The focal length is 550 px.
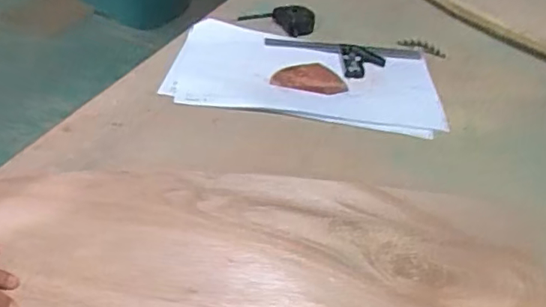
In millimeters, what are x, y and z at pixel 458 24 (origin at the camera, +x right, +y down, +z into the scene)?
(355, -247, 1060)

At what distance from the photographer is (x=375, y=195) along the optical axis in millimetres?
710

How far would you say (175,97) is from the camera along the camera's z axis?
33.74 inches

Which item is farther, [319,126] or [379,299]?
[319,126]

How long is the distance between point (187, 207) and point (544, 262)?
43.2 centimetres

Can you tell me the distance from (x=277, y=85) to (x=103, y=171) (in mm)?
323

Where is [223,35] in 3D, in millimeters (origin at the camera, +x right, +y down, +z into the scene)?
(-89, -211, 990)

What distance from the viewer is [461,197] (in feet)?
2.413

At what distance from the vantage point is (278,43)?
0.988 metres

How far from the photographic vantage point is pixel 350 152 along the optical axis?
77.7 centimetres

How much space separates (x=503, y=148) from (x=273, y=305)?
1.498ft

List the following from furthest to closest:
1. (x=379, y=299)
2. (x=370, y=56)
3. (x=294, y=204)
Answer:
(x=370, y=56) > (x=294, y=204) > (x=379, y=299)

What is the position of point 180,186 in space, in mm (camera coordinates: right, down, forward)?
(-115, 41, 687)

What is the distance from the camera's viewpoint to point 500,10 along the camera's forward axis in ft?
3.709

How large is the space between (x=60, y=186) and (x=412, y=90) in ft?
1.869

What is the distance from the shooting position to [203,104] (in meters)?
0.846

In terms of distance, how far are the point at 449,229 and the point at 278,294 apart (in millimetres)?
239

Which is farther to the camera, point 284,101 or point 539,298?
point 284,101

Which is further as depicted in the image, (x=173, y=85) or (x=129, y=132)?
(x=173, y=85)

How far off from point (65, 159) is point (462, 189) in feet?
1.723

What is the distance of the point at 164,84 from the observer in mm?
862

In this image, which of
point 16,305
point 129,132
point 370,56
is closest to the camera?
point 16,305

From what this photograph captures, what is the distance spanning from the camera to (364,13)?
1.201m
